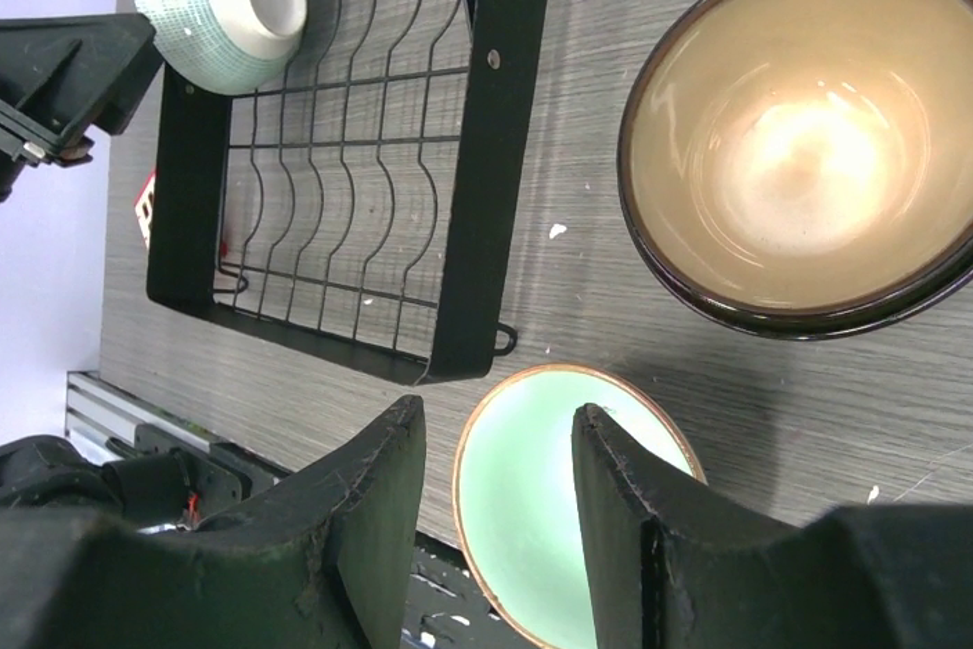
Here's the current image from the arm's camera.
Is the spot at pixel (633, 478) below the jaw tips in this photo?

yes

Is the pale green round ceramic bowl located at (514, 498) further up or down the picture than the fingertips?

down

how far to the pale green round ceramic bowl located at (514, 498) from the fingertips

0.140 m

